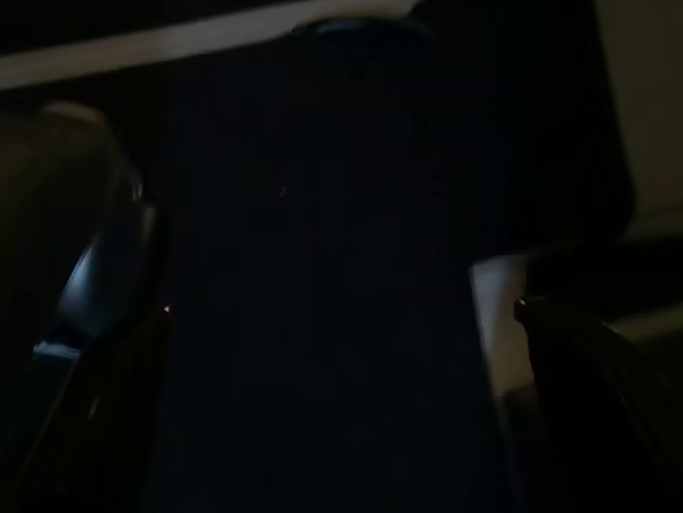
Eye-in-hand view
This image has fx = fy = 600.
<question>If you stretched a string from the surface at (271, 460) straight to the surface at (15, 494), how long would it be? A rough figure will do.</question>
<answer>approximately 51 cm</answer>
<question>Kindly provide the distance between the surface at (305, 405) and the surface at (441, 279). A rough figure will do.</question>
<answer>approximately 17 cm</answer>
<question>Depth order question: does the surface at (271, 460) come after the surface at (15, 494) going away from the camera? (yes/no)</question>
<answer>yes</answer>
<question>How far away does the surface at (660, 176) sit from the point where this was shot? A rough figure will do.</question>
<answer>approximately 59 cm</answer>
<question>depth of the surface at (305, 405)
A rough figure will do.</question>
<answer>approximately 55 cm</answer>
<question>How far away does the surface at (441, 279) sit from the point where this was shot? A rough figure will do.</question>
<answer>approximately 56 cm</answer>
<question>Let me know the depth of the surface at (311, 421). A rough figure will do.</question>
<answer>approximately 55 cm</answer>
